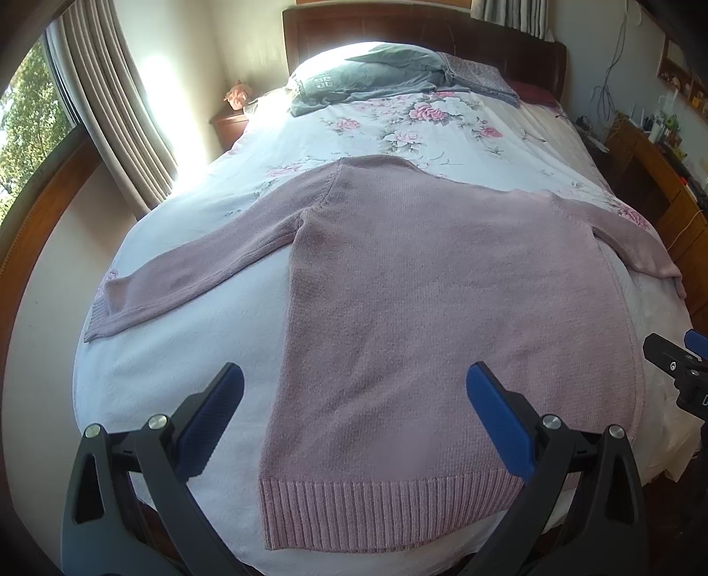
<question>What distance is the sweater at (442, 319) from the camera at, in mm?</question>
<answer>Somewhere near 265 mm.</answer>
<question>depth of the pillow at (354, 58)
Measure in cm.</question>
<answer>It's roughly 90.3 cm from the lens.</answer>
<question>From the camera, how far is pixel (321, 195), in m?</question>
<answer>Close to 0.376 m.</answer>
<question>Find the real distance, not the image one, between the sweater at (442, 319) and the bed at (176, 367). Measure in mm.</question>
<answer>Close to 318 mm.</answer>
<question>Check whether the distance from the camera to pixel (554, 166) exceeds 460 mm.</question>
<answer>Yes.</answer>
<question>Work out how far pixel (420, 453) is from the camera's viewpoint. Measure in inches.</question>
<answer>Estimated at 8.1 in.</answer>
